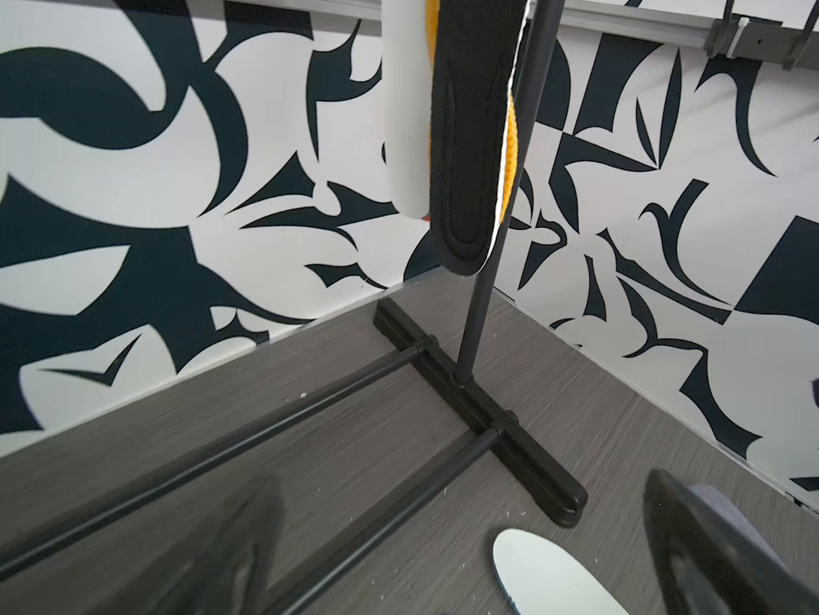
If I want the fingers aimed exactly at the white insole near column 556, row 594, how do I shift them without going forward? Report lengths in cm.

right: 9.5, down: 30.8

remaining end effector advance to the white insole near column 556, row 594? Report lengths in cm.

12.4

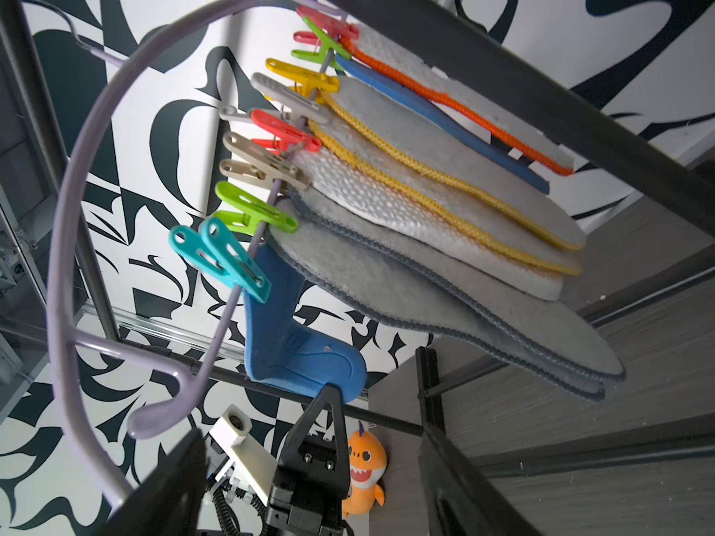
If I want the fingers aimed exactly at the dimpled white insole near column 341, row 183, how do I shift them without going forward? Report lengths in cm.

right: 1.3, up: 4.8

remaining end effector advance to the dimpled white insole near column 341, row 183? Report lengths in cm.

13.4

